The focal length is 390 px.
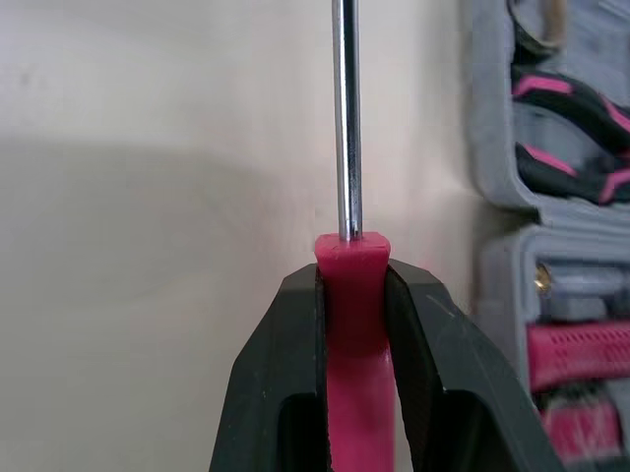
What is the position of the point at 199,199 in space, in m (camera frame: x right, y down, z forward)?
(-0.034, -0.011, 0.109)

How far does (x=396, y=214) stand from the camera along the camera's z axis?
134mm

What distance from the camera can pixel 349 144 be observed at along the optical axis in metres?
0.10

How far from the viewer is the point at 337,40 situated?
0.09 m

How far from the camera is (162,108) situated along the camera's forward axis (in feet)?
0.35

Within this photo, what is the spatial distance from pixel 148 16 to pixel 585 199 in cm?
17.4

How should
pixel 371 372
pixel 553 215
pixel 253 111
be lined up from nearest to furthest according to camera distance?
1. pixel 371 372
2. pixel 253 111
3. pixel 553 215

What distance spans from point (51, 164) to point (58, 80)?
23 millimetres

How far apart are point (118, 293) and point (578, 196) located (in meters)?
0.17

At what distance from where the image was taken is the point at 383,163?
0.13 metres

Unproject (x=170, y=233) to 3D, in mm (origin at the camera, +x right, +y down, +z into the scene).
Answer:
(-41, -1, 105)

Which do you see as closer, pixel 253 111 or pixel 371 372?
pixel 371 372

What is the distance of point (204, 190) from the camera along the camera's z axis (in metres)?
0.11

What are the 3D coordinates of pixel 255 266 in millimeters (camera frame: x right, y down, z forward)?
(-18, 8, 112)

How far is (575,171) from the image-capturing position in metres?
0.15

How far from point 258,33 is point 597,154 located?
0.16 metres

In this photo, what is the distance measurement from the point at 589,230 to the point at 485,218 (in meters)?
0.04

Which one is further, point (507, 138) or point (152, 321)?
point (507, 138)

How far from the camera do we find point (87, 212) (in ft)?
0.32

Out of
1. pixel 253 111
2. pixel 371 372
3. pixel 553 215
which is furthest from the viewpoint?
pixel 553 215

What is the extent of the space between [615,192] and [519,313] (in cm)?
8.1

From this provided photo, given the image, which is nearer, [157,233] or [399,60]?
[157,233]

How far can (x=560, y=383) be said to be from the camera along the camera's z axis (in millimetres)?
137
